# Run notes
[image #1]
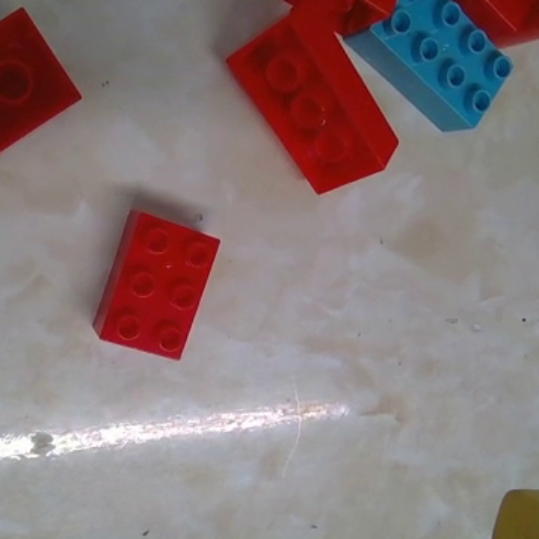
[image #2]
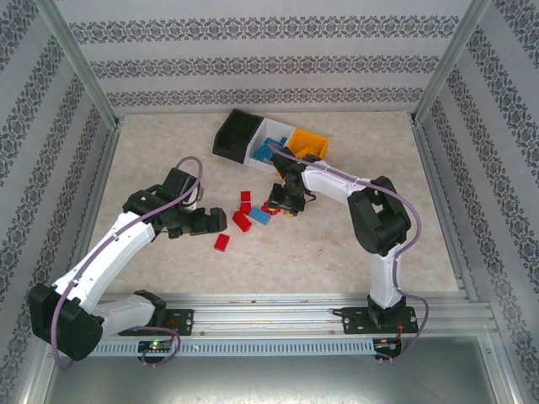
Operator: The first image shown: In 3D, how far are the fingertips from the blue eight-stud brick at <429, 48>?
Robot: About 208 millimetres.
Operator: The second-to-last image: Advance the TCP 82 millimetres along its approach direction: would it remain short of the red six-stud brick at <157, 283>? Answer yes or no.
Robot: Yes.
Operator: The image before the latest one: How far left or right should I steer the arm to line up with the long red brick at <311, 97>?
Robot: 40 millimetres right, approximately.
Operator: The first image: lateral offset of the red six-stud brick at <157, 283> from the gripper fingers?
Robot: I'd say 15 millimetres left.
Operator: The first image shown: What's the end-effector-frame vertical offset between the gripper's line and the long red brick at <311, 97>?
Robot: Around 43 millimetres up, I think.
